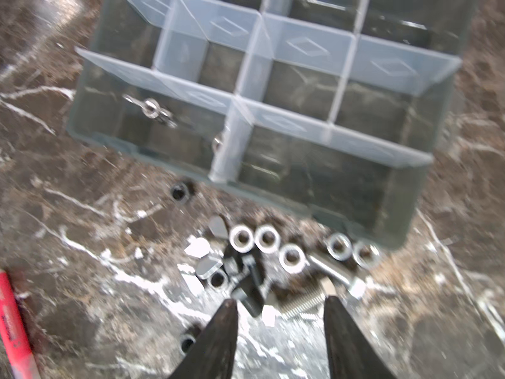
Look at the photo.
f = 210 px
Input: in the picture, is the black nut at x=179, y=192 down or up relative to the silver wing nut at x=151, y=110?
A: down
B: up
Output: A
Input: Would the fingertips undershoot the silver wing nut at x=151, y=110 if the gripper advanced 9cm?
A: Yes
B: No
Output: A
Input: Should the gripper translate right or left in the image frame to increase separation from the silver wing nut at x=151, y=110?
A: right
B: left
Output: A
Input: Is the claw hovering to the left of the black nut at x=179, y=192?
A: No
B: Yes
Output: A
